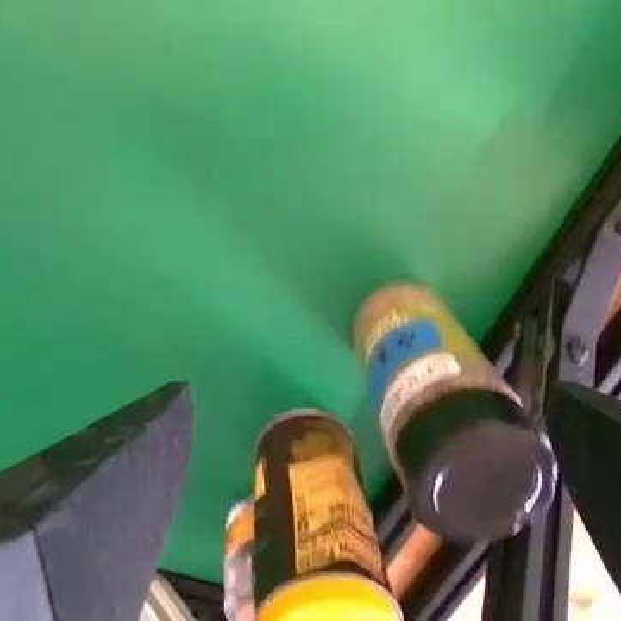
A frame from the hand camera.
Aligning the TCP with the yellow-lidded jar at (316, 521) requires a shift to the left.
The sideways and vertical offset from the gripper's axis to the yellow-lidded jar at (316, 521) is 1.6 cm left and 9.6 cm down.
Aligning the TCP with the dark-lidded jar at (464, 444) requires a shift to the right.
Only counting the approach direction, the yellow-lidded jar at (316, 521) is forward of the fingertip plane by 7.6 cm.
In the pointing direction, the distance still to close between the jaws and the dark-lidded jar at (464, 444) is 4.8 cm.
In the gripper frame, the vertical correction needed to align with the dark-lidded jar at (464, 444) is 4.2 cm down.
